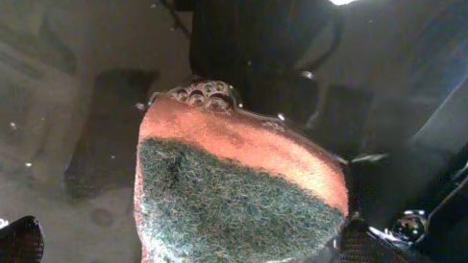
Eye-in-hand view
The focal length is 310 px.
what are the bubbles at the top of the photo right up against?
the sponge's top edge

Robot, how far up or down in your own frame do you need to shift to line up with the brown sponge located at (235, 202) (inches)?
Up: 0.8 inches

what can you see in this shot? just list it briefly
a sponge, soap bubbles, a dark wet surface

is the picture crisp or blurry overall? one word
blurry

